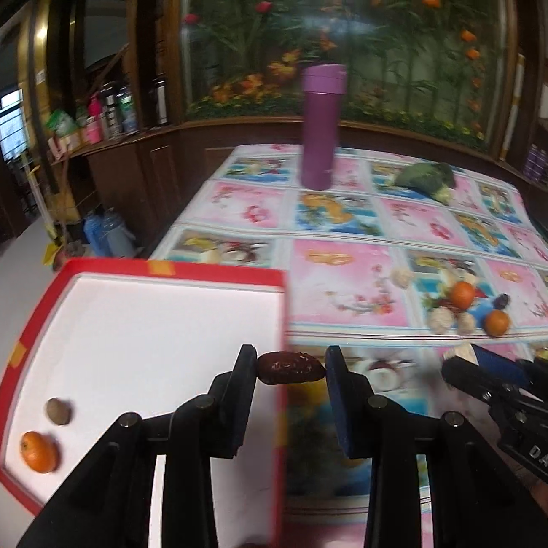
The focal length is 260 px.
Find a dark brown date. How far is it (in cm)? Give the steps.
Pixel: (290, 368)
Opposite edges: (290, 351), (291, 384)
Span in the image = √((291 - 290)² + (384 - 351)²) = 33 px
Actual span ≈ 1.5 cm
Depth = focal length · actual span / span in the image = 260 · 1.5 / 33 = 11.8 cm
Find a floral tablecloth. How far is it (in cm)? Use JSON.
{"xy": [336, 287], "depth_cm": 26.7}
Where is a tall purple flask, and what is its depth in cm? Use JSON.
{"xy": [322, 127], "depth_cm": 35.0}
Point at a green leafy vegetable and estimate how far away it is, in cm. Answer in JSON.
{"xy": [426, 179], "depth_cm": 42.4}
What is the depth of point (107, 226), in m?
1.200
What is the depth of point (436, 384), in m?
0.186
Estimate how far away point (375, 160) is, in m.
0.508
